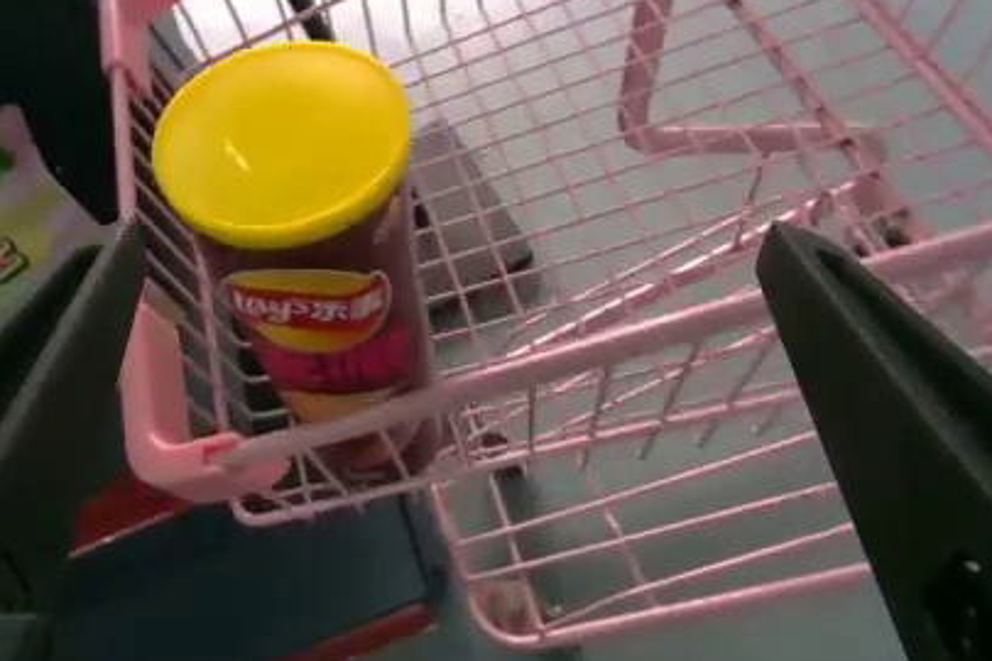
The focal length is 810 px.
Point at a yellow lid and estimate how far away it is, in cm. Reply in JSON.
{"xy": [282, 130], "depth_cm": 21.2}
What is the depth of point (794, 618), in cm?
82.3
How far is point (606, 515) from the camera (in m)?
0.90
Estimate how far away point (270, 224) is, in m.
0.20
